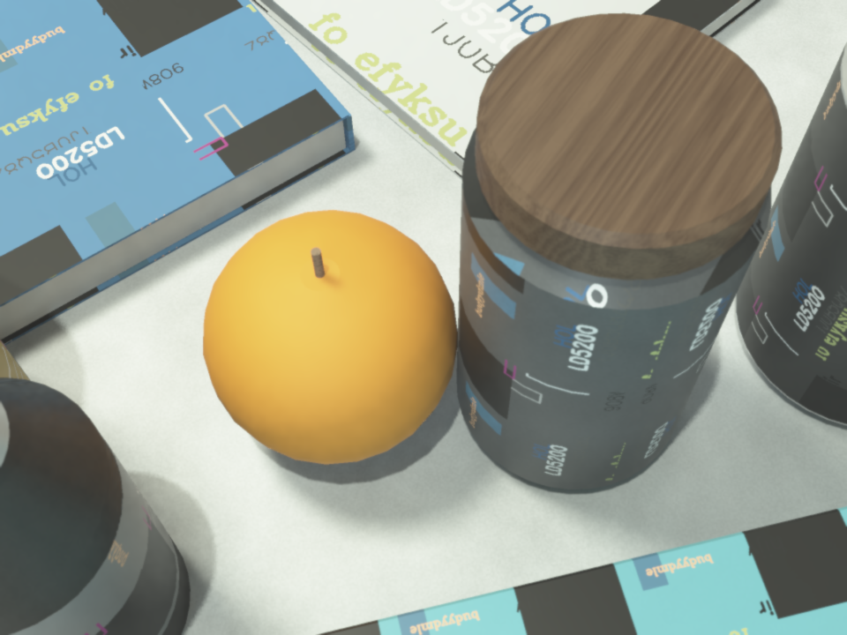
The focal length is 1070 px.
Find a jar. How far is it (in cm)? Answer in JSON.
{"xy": [604, 239], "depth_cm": 20.0}
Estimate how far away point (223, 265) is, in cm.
34.7
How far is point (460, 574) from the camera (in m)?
0.295
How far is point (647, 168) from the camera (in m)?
0.207
